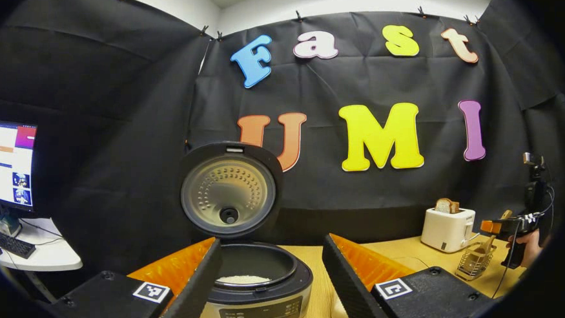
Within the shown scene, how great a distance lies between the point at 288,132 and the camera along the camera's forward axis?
34.95 inches

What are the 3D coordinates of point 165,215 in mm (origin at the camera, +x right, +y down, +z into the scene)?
(-545, 307, 815)

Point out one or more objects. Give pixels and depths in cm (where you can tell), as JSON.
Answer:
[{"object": "wire holder", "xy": [471, 263]}, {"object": "cooker", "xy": [255, 296], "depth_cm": 20.8}, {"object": "toaster", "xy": [448, 227]}]

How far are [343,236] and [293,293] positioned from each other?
59.8cm

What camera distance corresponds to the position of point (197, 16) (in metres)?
1.338

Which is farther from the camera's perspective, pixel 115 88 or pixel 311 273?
pixel 115 88

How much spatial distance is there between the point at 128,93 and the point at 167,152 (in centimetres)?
38.2

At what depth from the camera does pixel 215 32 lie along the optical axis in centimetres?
111.1

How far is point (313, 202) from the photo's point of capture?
0.798 metres

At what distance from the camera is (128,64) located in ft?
2.149

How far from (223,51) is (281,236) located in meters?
1.214

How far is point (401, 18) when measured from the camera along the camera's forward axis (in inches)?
27.98

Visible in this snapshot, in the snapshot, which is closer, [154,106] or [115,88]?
[115,88]

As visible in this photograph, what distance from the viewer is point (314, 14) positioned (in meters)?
0.919

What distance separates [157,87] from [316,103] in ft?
2.583

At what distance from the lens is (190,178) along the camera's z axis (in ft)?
1.145

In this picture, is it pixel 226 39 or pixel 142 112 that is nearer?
pixel 142 112

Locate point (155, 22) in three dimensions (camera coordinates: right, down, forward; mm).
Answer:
(-686, -849, 713)
